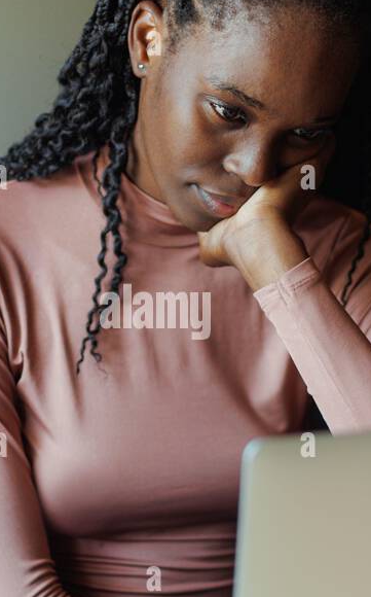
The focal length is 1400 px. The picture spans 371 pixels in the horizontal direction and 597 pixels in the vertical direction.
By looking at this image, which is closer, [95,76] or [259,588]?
[259,588]

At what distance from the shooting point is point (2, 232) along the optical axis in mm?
1322

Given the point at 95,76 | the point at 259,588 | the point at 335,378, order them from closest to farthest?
the point at 259,588, the point at 335,378, the point at 95,76

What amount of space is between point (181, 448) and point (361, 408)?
0.21m

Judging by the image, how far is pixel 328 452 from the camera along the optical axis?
2.40 feet

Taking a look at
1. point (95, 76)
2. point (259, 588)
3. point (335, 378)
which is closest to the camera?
point (259, 588)

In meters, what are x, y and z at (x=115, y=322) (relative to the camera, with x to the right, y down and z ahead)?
(-0.07, 0.02, 1.36)

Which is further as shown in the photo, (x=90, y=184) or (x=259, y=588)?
(x=90, y=184)

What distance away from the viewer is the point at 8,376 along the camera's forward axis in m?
1.28

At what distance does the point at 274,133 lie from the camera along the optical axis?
129 cm

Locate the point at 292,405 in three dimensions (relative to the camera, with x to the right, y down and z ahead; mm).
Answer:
(107, 107, 1406)

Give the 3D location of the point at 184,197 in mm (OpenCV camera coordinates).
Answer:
(-1, -97, 1352)

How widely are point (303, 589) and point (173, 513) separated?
23.8 inches

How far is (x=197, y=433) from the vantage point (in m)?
1.33

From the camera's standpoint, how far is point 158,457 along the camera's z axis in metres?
1.31

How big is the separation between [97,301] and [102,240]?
6cm

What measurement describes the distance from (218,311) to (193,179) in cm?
14

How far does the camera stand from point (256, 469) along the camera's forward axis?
2.34 feet

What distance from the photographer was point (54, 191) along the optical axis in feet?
4.51

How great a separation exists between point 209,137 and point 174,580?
1.40ft

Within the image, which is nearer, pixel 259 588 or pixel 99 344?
pixel 259 588

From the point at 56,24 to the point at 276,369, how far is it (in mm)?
438

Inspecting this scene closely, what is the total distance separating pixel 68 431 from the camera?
50.8 inches
